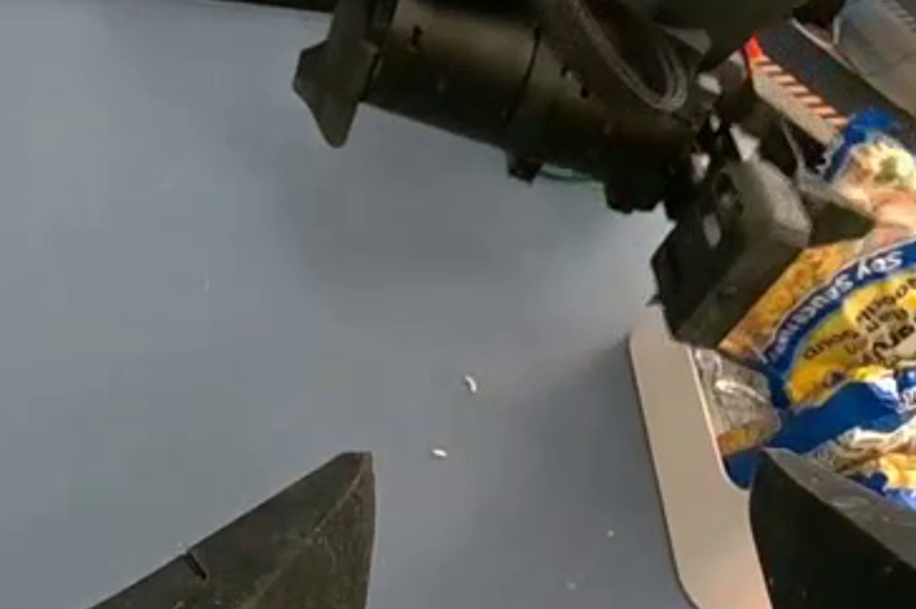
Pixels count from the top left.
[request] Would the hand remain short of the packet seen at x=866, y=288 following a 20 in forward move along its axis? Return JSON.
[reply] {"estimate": false}
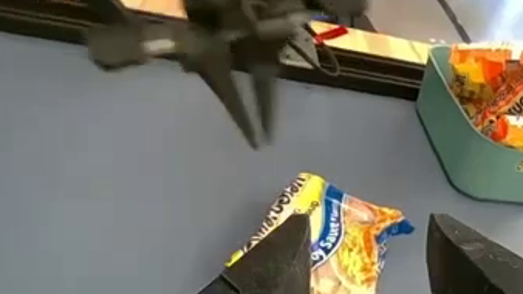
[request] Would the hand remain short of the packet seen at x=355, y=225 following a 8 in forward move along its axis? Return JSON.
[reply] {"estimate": true}
